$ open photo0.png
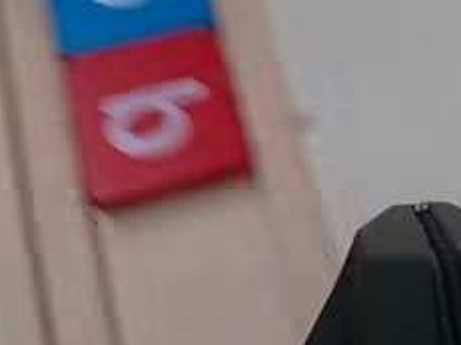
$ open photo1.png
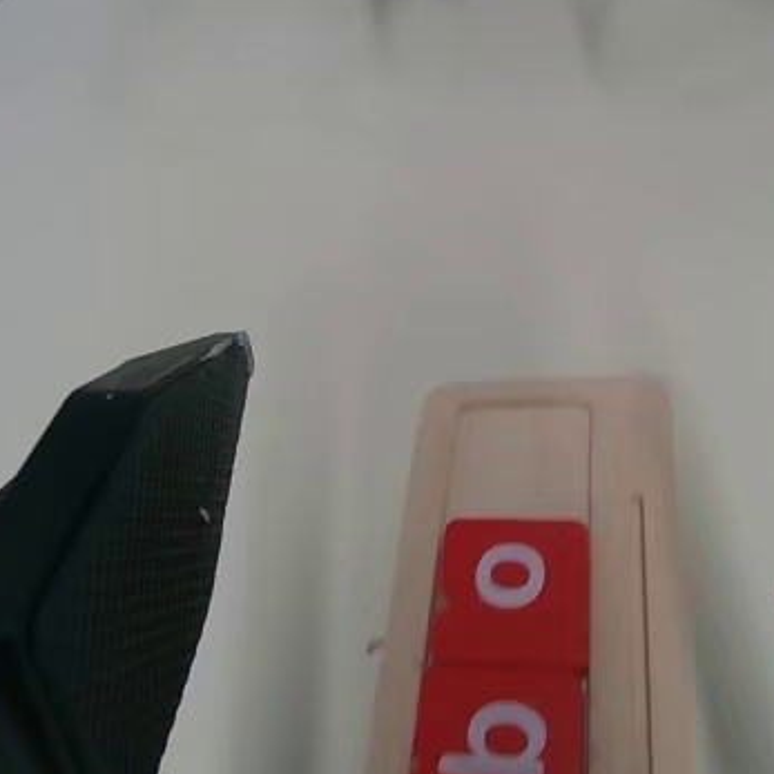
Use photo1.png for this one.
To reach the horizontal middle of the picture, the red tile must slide left.
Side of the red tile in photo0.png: left.
